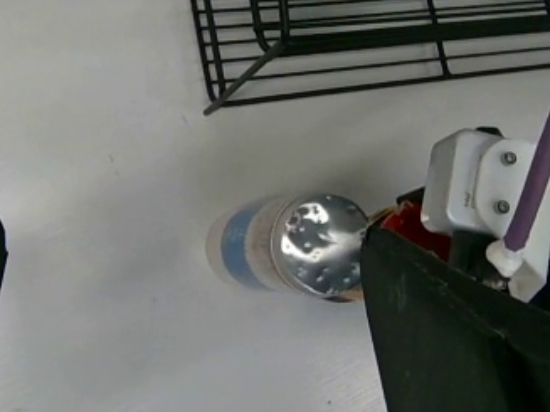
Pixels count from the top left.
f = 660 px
The lateral move that lines the hand up with the blue label is 0.029 m right.
To be level with the blue label, the gripper must still advance 0.144 m.
